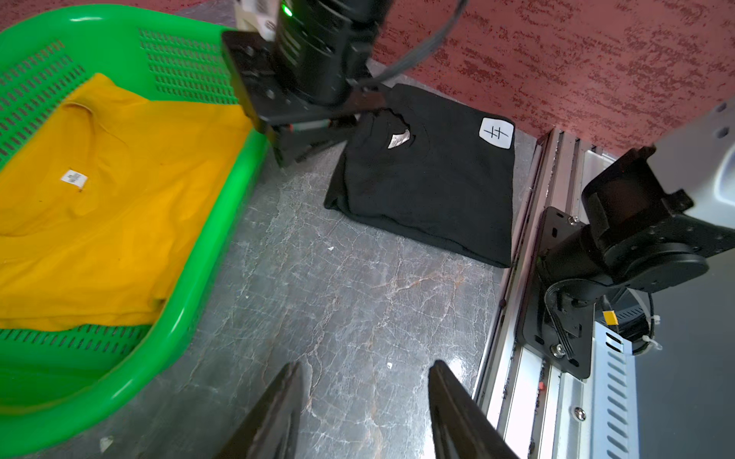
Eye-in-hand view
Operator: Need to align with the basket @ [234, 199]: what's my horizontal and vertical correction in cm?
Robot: left: 9.9 centimetres / up: 1.7 centimetres
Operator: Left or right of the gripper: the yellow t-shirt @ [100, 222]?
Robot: left
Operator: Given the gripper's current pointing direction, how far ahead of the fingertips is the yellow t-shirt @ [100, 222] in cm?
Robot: 16.1 centimetres
